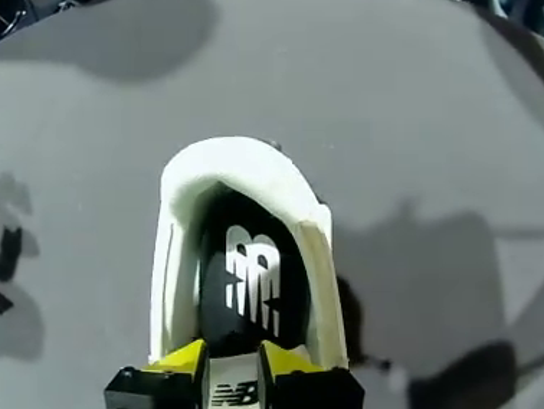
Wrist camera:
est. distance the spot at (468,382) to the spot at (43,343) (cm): 36.1
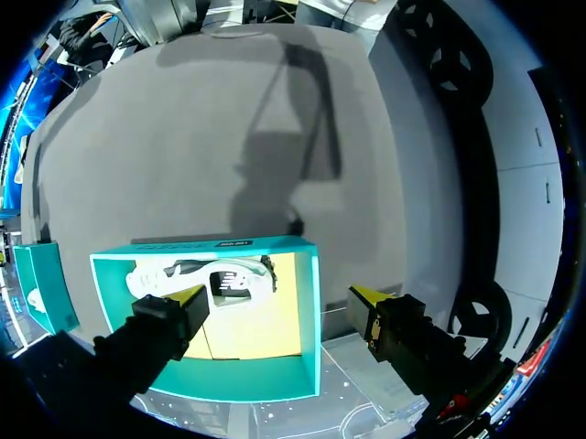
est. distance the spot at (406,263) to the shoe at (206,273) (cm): 45.0
